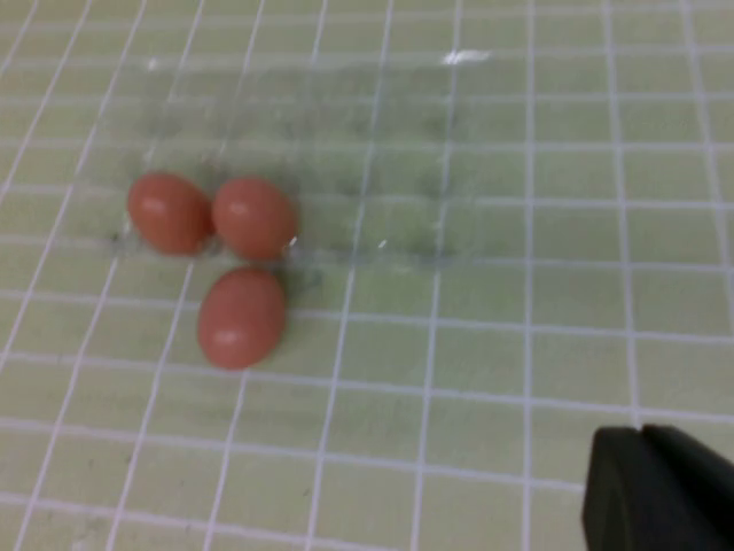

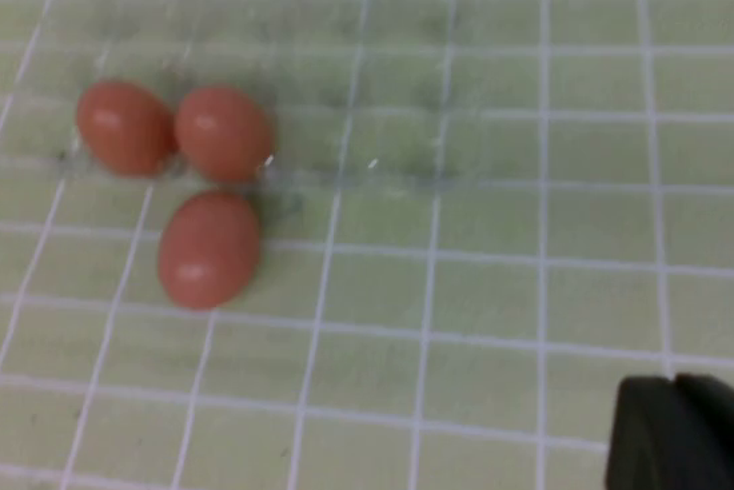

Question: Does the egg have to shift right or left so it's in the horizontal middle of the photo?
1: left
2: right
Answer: 2

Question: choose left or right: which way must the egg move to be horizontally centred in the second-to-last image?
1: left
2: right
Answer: 2

